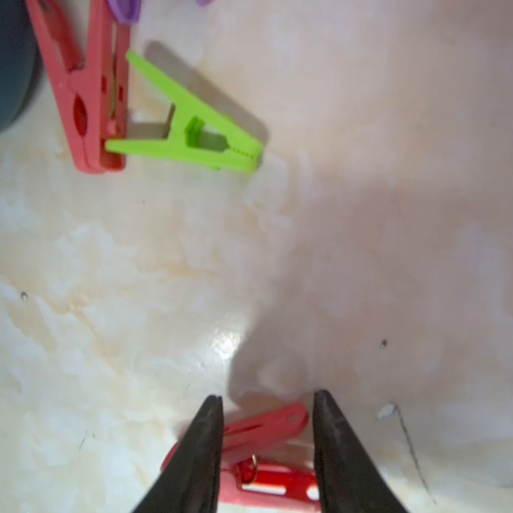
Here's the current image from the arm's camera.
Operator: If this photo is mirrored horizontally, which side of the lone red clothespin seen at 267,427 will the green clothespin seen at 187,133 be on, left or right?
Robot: right
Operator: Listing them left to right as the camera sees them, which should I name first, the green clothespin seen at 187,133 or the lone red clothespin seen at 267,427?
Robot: the green clothespin
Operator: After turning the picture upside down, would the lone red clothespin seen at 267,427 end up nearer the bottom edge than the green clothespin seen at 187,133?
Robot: no
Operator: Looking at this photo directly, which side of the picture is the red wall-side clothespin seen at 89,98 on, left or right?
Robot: left
